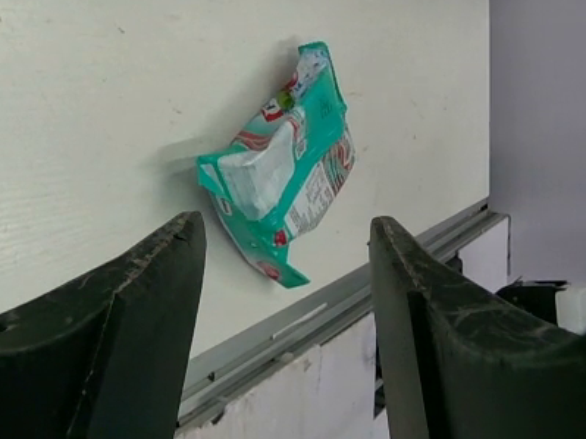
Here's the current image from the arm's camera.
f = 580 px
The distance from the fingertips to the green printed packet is 218mm.
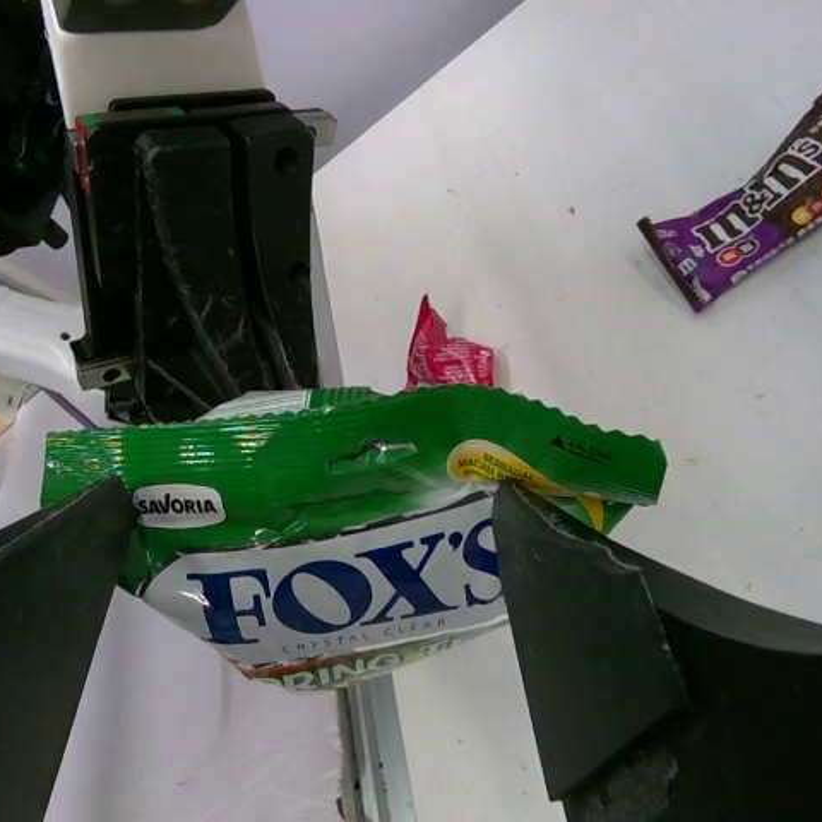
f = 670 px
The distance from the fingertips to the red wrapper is 301mm.
